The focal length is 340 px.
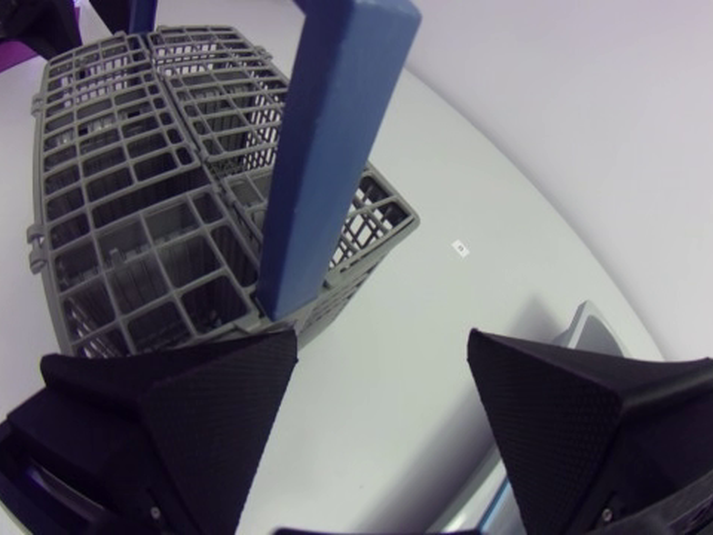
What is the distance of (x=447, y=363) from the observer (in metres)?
0.26

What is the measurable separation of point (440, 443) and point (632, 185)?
18.19 inches

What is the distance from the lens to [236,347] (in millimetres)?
72

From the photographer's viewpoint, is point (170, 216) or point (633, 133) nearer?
point (170, 216)

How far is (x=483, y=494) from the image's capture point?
15.7 cm

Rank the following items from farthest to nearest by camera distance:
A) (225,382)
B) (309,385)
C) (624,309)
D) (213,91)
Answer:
1. (624,309)
2. (309,385)
3. (213,91)
4. (225,382)

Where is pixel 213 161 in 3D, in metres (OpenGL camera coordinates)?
(-0.061, 0.043, -0.128)

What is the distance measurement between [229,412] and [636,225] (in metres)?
0.57

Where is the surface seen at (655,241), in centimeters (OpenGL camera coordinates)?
(46.4, 3.4, -37.3)

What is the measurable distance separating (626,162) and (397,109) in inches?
14.23

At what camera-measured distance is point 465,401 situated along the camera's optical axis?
0.24 metres

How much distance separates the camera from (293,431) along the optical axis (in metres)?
0.19

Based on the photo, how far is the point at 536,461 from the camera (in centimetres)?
6.3

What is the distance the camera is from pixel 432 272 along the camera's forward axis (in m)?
0.30

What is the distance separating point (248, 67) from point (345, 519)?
0.934 feet

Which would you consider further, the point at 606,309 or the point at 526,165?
the point at 526,165

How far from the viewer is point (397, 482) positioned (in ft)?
0.63

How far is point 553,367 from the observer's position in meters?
0.06

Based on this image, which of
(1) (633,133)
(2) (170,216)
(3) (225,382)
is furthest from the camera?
(1) (633,133)

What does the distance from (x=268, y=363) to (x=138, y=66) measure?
0.18 meters

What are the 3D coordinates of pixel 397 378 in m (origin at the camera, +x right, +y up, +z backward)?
(0.029, -0.081, -0.235)

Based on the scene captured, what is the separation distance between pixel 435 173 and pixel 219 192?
0.32 meters

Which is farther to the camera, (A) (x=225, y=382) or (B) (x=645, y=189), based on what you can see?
(B) (x=645, y=189)
